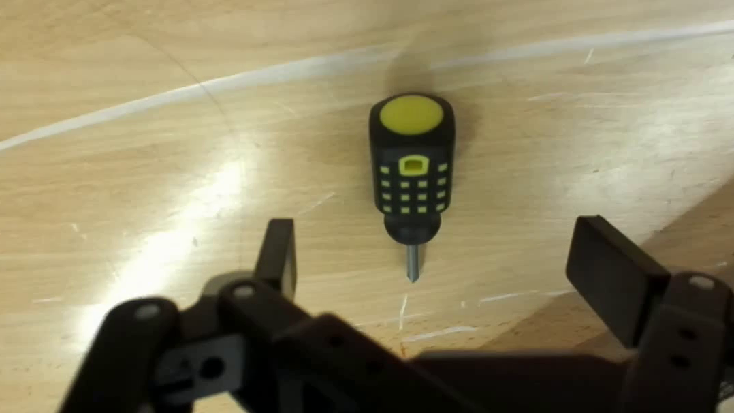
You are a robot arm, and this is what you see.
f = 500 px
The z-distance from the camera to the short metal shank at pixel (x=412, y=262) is 23 cm.
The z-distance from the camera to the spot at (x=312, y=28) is 18 cm.
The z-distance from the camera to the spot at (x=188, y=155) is 21 cm.
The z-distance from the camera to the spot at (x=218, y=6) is 18 cm.
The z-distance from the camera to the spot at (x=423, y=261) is 24 cm.
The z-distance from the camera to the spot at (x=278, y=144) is 21 cm.
